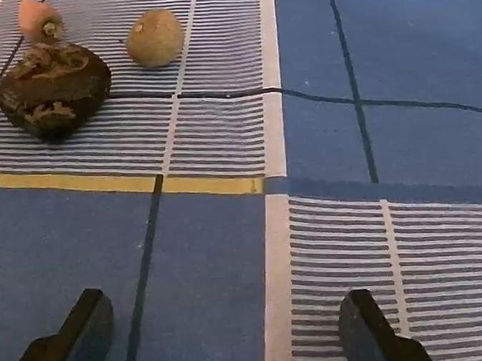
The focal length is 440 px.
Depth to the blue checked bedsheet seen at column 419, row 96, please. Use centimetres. 17.7 cm
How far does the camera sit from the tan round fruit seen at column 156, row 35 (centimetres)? 17.9 cm
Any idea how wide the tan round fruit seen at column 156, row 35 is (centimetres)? 2.6 cm
